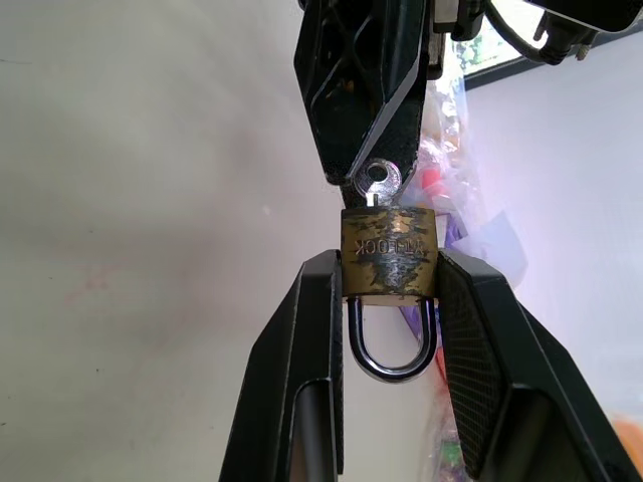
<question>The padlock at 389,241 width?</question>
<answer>Around 2.4cm.</answer>
